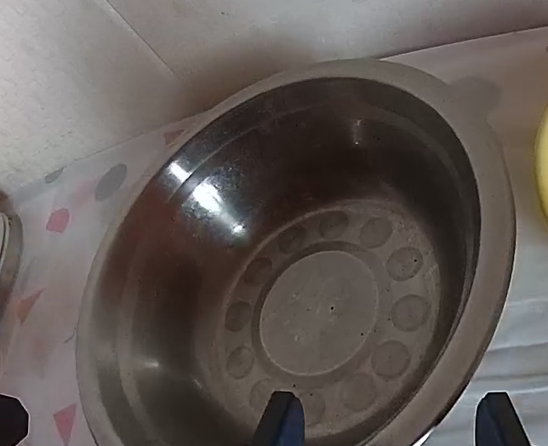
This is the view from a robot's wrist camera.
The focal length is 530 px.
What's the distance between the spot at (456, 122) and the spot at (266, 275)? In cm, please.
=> 11.5 cm
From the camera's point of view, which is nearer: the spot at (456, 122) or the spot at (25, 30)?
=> The spot at (456, 122)
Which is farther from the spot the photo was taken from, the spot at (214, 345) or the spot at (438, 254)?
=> The spot at (214, 345)
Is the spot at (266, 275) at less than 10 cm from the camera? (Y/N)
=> N
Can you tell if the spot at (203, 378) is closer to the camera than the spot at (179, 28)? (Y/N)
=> Y
